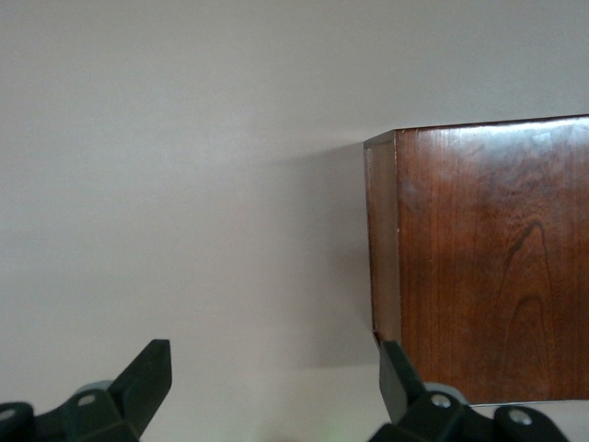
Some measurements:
The depth at pixel 161,173 is 614 mm.
Measured point to point, pixel 293,181 and pixel 161,173 are 228 mm apart.
Of pixel 180,327 and pixel 482,370, the camera is closer to pixel 482,370.
The Euclidean distance from pixel 166,39 to pixel 482,370 measures 670 mm.
